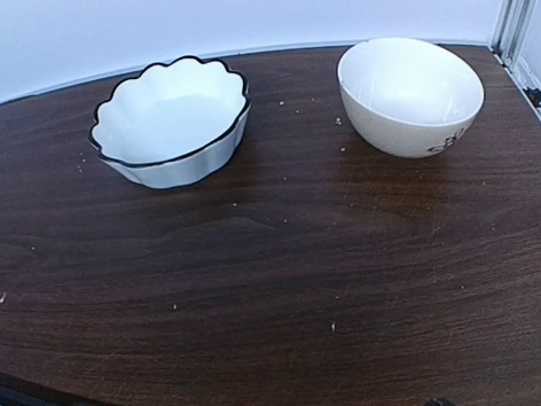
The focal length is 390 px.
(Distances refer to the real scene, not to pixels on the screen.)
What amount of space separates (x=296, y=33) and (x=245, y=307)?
337 millimetres

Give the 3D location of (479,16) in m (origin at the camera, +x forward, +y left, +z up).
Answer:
(0.417, -0.272, 0.244)

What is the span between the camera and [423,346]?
22.3cm

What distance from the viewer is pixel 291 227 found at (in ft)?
0.931

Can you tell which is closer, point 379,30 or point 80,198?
point 80,198

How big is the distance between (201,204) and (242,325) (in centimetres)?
10.5

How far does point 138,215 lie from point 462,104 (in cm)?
27.9

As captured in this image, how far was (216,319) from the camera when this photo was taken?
0.246 m

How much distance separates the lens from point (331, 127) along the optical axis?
0.341 metres

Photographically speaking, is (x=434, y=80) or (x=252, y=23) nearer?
(x=434, y=80)

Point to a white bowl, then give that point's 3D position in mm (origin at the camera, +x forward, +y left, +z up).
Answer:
[412, 94], at (323, -126, 97)

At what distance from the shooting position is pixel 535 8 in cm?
37.3

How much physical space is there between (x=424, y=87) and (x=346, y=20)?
166 mm

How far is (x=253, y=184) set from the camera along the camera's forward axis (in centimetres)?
31.0

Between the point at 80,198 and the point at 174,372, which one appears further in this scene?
the point at 80,198

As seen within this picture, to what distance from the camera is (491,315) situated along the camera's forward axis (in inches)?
8.99

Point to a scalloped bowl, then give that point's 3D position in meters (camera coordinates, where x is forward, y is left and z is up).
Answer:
[174,123], at (0.350, 0.088, 0.075)

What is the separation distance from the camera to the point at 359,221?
0.926 feet

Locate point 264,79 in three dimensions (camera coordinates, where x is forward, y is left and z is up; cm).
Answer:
(39.2, 0.6, 12.8)
